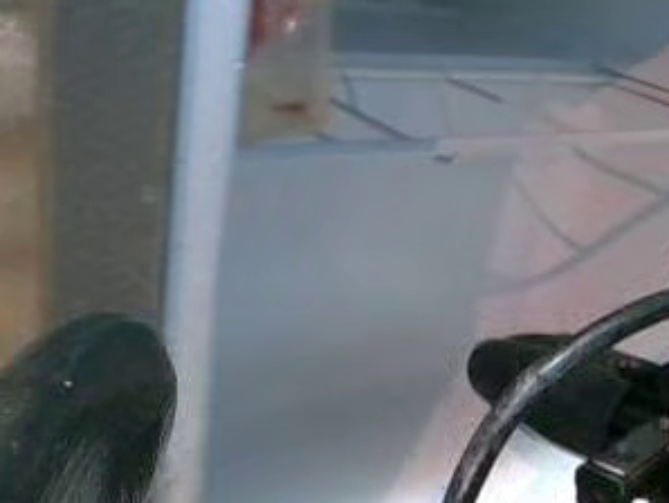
1. How much farther into the scene does the surface at (663, 97) lie than the surface at (171, 57)?
A. 656 mm
B. 1288 mm
C. 334 mm
C
2. If you measured from the camera, would the surface at (634, 376) or the surface at (400, 452) be closer?
A. the surface at (400, 452)
B. the surface at (634, 376)
B
3. Judging from the image, how far is the surface at (171, 57) from the surface at (425, 418)?
A. 545 mm
B. 367 mm
B
